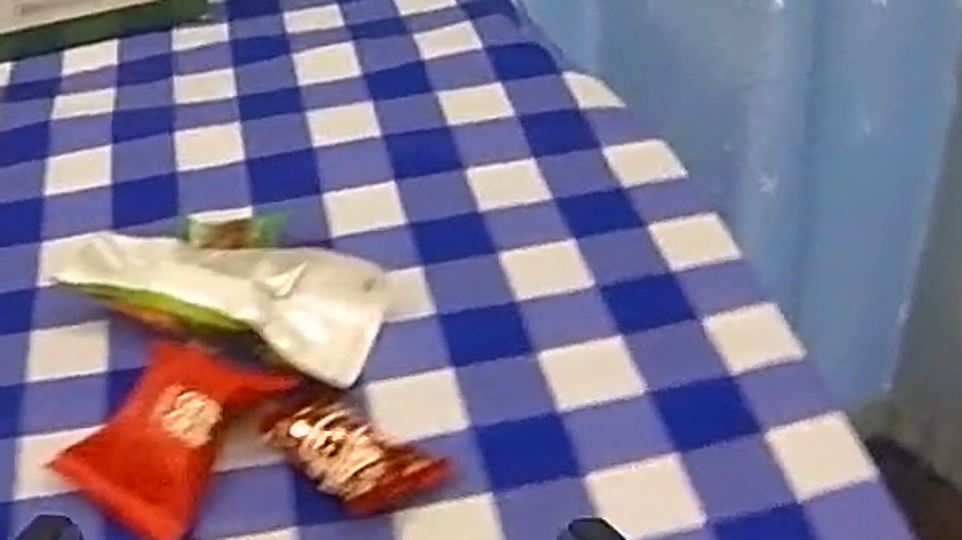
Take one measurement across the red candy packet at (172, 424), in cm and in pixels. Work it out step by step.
Physical size: about 5.9 cm
Edge pixels: (107, 514), (222, 357)
Apparent size = sqrt((222 - 107)^2 + (514 - 357)^2) = 195 px
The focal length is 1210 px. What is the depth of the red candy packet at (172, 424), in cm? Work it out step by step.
Distance = focal length * physical size / apparent size = 1210 * 5.9 / 195 = 36.6 cm
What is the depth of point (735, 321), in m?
0.384
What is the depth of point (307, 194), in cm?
47.1
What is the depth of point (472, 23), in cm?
56.7
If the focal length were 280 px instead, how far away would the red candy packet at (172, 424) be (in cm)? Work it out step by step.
Distance = focal length * physical size / apparent size = 280 * 5.9 / 195 = 8.5 cm
